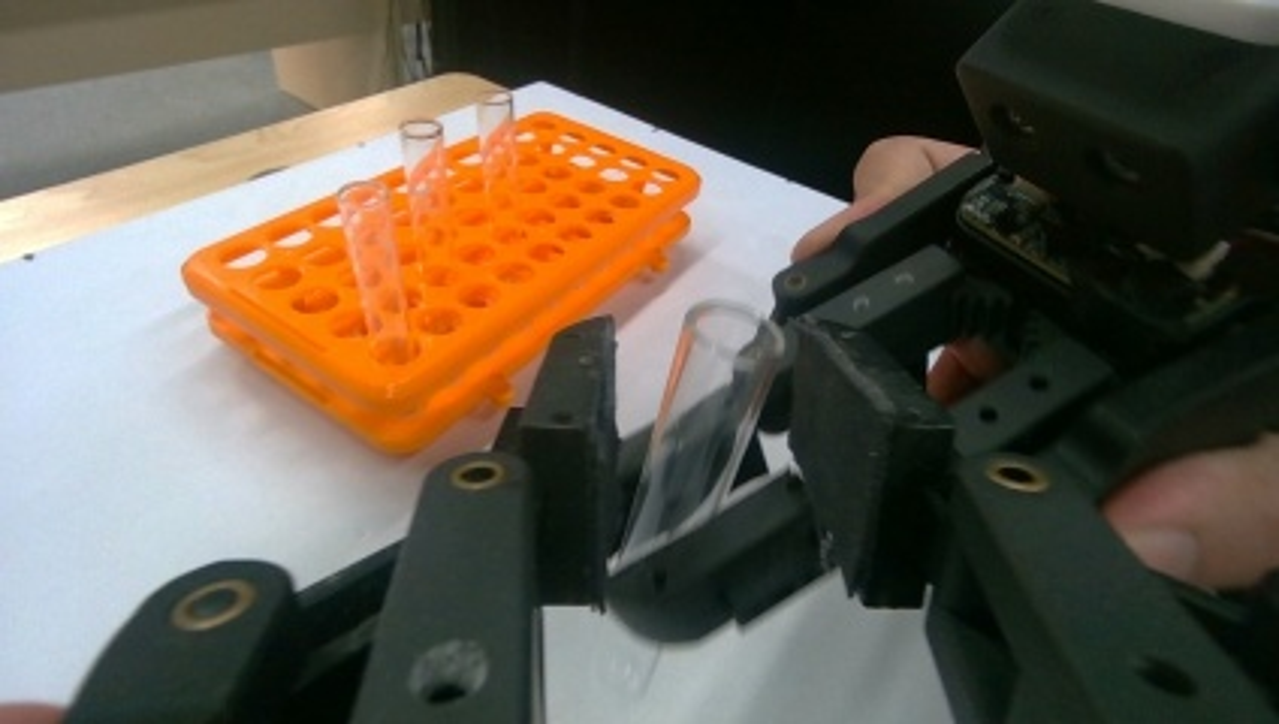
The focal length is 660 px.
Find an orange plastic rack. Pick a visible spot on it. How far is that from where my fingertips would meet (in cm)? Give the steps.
Where the fingertips would meet: pixel (697, 373), depth ≈ 11.2 cm
Orange plastic rack: pixel (526, 257), depth ≈ 29.7 cm
Forward = object depth - fingertip depth = 29.7 - 11.2 = 18.5 cm
Right of the fingertips ≈ -6.1 cm
Down from the fingertips ≈ -4.9 cm
Straight-line distance = √(forward² + right² + down²) = √(18.5² + (-6.1)² + (-4.9)²) = 20.1 cm
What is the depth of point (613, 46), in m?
1.243
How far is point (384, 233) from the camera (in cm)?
20.1
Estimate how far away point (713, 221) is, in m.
0.444
